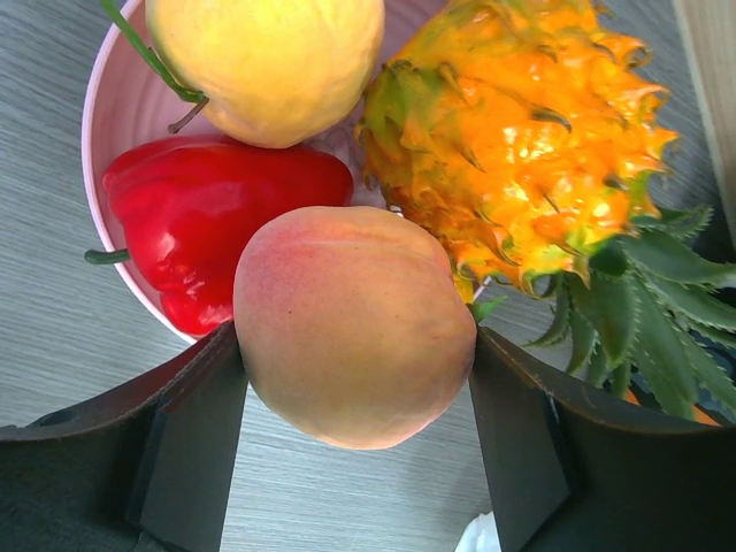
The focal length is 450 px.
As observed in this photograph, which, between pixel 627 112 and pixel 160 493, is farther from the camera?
pixel 627 112

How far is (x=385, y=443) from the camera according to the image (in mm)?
130

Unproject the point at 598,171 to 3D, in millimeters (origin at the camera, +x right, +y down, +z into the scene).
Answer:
(69, -32, 135)

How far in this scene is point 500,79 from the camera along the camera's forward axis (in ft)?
0.41

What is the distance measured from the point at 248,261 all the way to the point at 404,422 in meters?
0.06

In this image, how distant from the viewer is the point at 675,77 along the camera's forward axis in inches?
10.28

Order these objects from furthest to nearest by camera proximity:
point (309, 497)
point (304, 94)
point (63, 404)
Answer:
point (309, 497) > point (63, 404) > point (304, 94)

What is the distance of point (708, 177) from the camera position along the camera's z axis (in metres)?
0.30

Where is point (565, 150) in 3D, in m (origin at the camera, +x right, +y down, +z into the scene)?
(0.057, -0.037, 0.130)

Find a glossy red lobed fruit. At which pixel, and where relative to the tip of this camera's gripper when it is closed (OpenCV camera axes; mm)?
(219, 224), offset (-45, -36, -3)

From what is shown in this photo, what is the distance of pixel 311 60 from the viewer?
0.13 m

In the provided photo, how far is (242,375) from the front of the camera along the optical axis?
0.13m

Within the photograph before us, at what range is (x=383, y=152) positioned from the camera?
157mm

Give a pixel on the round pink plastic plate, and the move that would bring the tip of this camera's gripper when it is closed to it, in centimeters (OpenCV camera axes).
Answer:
(106, 127), offset (-9.6, -7.5, 2.0)

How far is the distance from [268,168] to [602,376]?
151 millimetres

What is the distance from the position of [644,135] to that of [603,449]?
0.392 feet

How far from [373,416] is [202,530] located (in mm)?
47

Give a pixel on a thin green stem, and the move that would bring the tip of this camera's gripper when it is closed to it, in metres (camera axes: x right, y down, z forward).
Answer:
(156, 62), offset (-0.063, -0.085, -0.010)

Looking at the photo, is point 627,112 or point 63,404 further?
point 63,404

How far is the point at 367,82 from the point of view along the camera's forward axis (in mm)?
155
